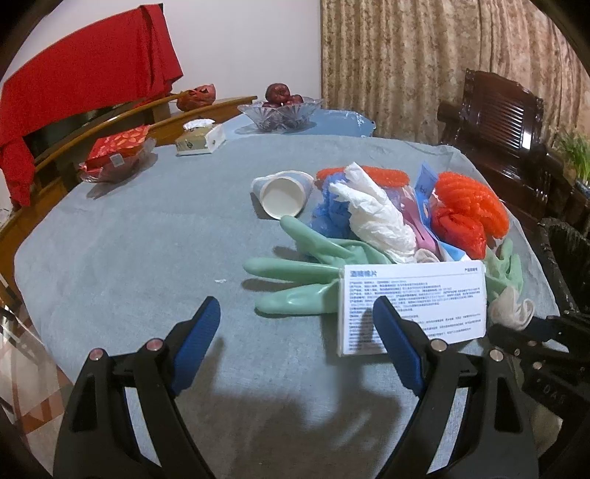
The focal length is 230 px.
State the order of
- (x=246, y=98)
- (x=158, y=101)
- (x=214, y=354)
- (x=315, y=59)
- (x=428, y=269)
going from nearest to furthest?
(x=428, y=269), (x=214, y=354), (x=158, y=101), (x=246, y=98), (x=315, y=59)

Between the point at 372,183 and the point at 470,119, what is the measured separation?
180.2 cm

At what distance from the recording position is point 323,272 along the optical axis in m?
0.171

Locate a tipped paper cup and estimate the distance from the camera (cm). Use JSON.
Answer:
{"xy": [284, 197], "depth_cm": 25.8}

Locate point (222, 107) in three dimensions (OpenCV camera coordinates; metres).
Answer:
(-0.460, -0.833, 1.170)

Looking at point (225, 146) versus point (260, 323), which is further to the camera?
point (225, 146)

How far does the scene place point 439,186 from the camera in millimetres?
206

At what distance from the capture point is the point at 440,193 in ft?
0.669

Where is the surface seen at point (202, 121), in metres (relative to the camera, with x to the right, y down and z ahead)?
(-0.249, -0.319, 0.503)

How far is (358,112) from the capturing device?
80.97 inches

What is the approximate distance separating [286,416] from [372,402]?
0.182 feet

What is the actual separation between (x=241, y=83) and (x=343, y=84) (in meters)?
1.121

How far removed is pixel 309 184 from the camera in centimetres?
28.8

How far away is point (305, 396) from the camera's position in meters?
0.122

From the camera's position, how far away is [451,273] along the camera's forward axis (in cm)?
12.2

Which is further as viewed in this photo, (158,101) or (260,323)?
(158,101)

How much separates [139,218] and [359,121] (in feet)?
3.063

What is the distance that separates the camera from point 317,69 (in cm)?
199.5
